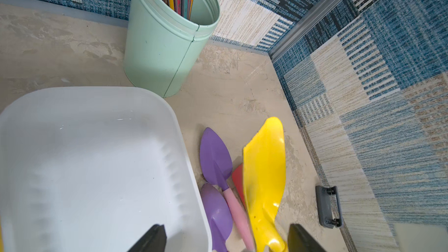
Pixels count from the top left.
lateral correction for the storage box at (89, 161) = left
viewer distance to the storage box at (89, 161) = 21.7 cm
